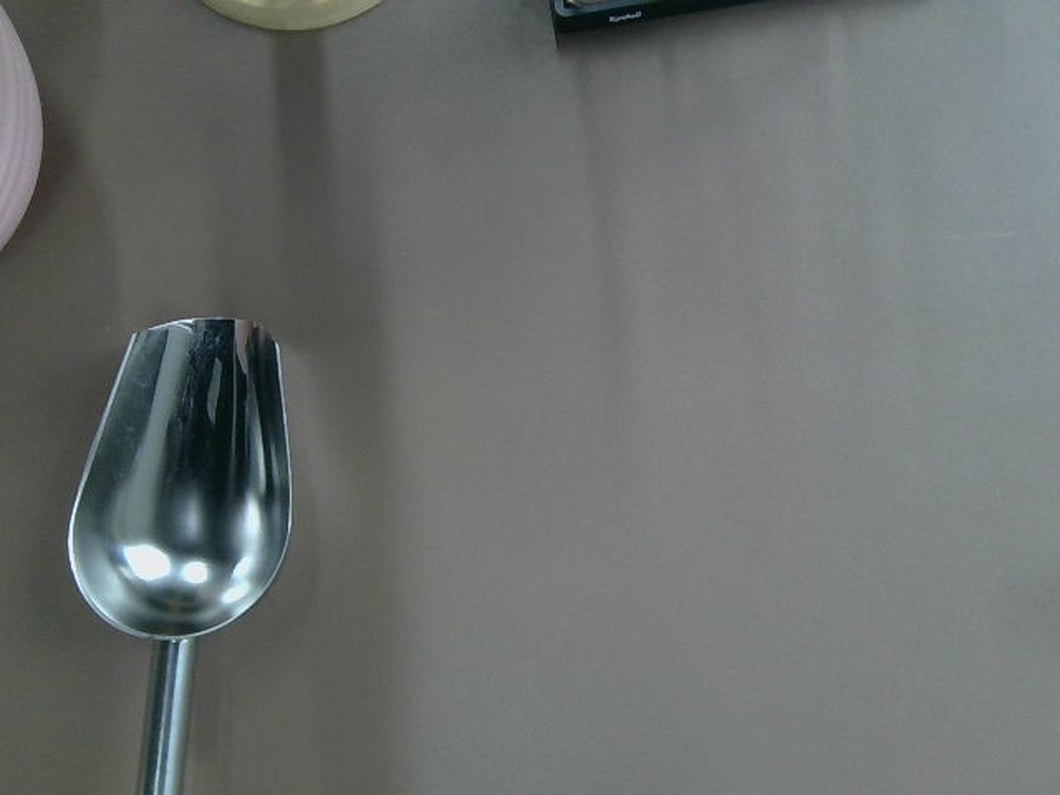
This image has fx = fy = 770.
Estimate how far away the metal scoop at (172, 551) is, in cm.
33.4
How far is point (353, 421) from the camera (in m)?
0.374
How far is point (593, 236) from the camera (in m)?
0.374
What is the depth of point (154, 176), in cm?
37.4
